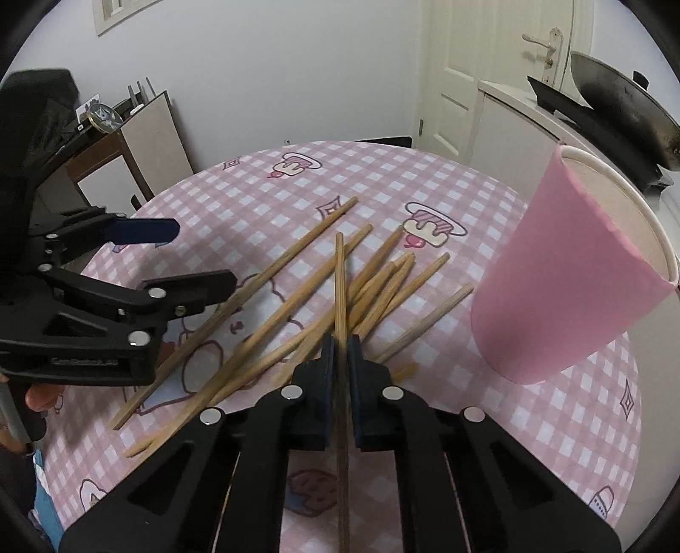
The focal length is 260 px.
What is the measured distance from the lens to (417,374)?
0.424 feet

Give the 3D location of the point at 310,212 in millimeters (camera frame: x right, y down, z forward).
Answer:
(-22, -53, 206)

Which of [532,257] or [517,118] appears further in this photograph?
[517,118]

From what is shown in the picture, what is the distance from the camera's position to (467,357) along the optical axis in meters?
0.132

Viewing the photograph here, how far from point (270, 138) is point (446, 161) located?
136.6 centimetres

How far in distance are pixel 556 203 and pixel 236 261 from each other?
0.623 feet

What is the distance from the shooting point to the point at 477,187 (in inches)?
8.74

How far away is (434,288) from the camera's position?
0.525ft

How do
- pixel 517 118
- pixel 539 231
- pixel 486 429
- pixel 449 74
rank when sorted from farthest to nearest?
pixel 449 74, pixel 517 118, pixel 539 231, pixel 486 429

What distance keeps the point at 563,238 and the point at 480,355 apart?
89 mm

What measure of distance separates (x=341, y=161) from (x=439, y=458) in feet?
0.852

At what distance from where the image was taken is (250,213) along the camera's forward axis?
21.0 cm

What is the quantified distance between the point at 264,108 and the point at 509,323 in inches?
58.56

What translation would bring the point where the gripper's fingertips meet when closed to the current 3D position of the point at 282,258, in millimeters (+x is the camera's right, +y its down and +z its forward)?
(-39, -50, 48)

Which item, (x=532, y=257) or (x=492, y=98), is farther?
(x=492, y=98)

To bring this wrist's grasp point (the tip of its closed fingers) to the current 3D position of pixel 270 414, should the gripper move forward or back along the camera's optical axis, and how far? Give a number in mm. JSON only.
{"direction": "back", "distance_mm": 61}

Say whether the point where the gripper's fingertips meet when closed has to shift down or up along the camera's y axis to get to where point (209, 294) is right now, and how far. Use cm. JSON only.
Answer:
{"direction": "up", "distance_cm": 2.8}

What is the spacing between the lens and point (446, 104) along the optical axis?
1047 millimetres

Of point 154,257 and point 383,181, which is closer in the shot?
point 154,257

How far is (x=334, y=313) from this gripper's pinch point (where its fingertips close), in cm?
2.5

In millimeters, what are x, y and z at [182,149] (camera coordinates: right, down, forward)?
(-816, -670, 1088)

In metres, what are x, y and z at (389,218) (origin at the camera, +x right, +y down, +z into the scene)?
(0.040, -0.046, 0.198)

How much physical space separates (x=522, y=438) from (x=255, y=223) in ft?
0.784

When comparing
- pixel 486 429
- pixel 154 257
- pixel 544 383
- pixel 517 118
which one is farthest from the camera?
pixel 517 118

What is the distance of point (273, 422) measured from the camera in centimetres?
6.5

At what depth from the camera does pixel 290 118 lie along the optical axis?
1.254 metres

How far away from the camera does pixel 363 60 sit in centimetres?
104.3
